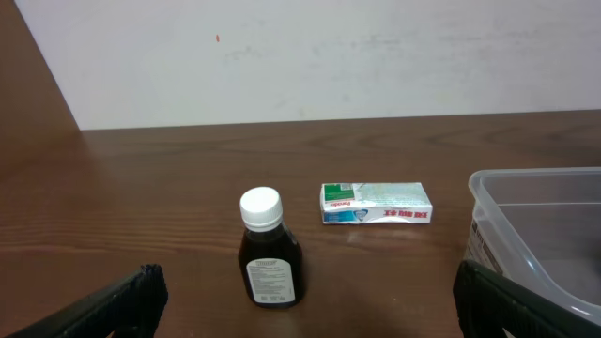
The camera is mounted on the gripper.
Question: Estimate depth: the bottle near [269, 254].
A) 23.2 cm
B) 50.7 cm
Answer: A)

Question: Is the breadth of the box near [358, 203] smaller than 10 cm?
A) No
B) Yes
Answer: B)

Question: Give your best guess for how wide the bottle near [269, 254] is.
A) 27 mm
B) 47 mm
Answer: B)

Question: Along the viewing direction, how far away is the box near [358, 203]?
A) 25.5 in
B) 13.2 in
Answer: B)

